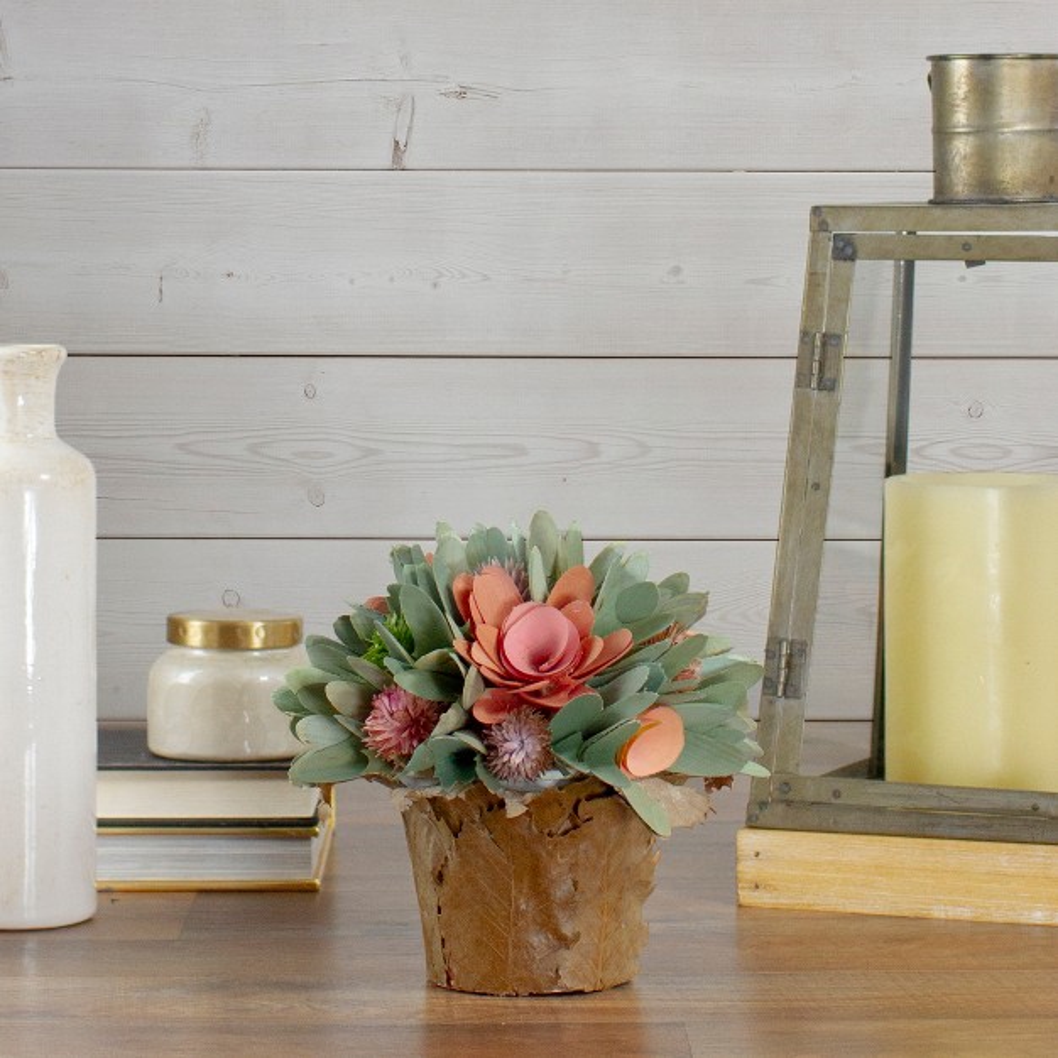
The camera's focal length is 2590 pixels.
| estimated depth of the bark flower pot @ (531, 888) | 1.28 m |
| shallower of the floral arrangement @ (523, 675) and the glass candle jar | the floral arrangement |
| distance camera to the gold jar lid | 1.47 m |
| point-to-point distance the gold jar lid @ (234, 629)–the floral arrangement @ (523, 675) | 0.27 m |
